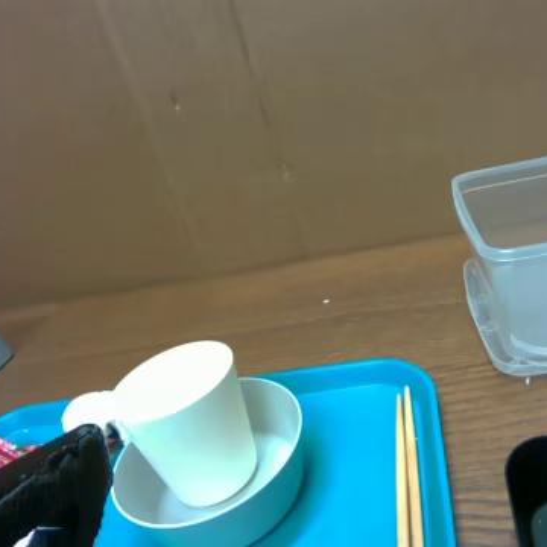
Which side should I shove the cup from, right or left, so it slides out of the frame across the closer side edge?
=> right
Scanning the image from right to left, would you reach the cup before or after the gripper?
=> after
